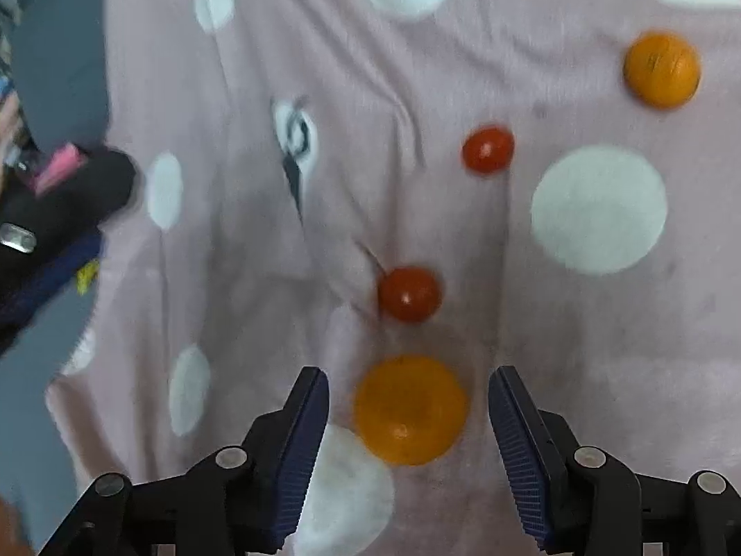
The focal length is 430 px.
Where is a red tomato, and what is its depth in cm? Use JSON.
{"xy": [488, 148], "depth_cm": 21.2}
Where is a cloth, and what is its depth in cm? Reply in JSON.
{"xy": [716, 283], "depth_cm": 14.7}
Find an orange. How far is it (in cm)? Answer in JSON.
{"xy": [411, 405], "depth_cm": 15.4}
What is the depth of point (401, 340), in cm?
19.8
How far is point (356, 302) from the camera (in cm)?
18.9
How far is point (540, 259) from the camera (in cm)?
19.1
